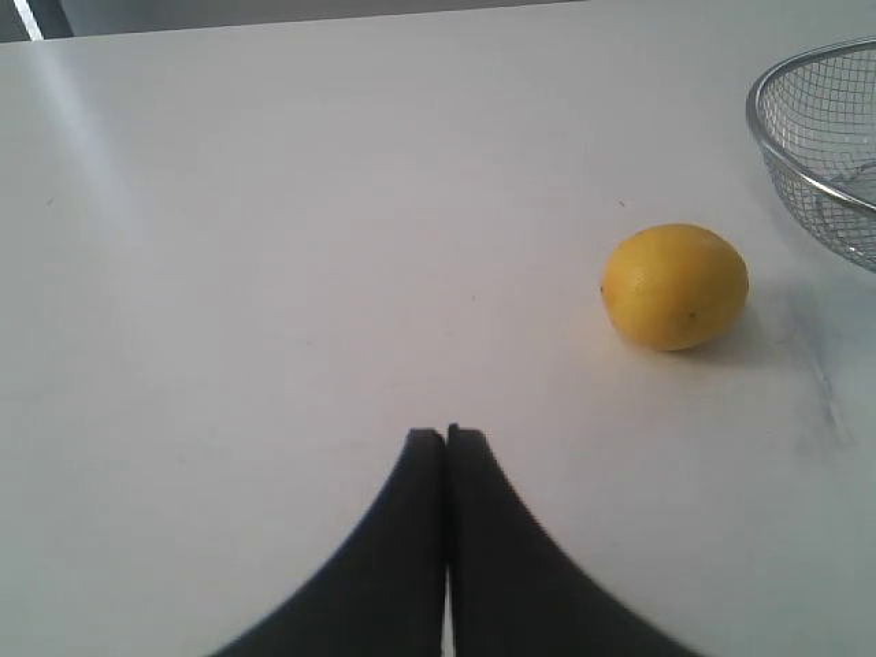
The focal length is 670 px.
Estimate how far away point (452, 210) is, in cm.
40.7
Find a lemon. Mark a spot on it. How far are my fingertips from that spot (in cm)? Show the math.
Where the fingertips would meet: at (445, 477), depth ≈ 12.0 cm
Lemon: at (676, 286), depth ≈ 27.4 cm
Forward = object depth - fingertip depth = 27.4 - 12.0 = 15.4 cm
Right of the fingertips ≈ 9.6 cm
Down from the fingertips ≈ -3.6 cm
Total distance = √(forward² + right² + down²) = √(15.4² + 9.6² + (-3.6)²) = 18.5 cm
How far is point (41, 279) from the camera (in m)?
0.37
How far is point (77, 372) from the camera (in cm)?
31.6
